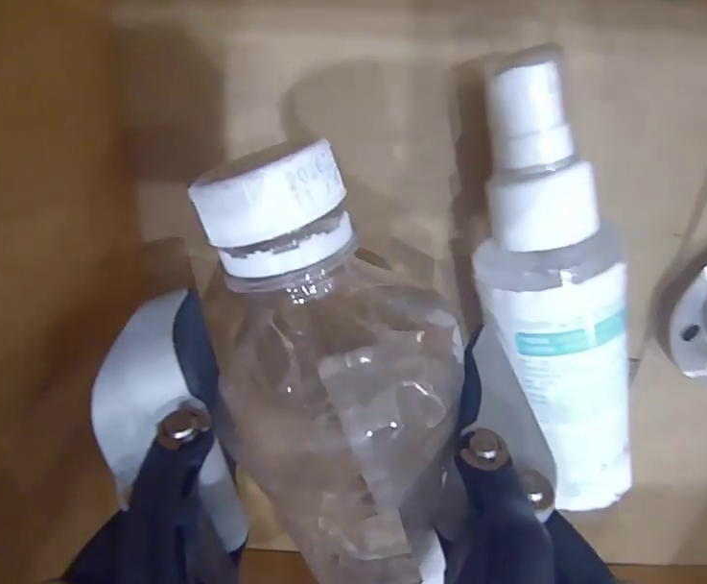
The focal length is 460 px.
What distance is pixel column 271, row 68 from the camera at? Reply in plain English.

Looking through the camera, pixel column 271, row 68 is about 0.137m away.

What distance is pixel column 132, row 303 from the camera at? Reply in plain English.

Looking through the camera, pixel column 132, row 303 is about 0.158m away.

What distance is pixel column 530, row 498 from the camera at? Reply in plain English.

Looking through the camera, pixel column 530, row 498 is about 0.083m away.

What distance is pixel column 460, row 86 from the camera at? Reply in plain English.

Looking through the camera, pixel column 460, row 86 is about 0.139m away.

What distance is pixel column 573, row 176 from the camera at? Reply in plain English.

Looking through the camera, pixel column 573, row 176 is about 0.134m away.

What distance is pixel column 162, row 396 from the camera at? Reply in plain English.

Looking through the camera, pixel column 162, row 396 is about 0.101m away.

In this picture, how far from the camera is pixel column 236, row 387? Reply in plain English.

As far as I can tell, pixel column 236, row 387 is 0.106m from the camera.

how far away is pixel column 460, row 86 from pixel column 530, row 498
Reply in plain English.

Pixel column 530, row 498 and pixel column 460, row 86 sit about 0.113m from each other.

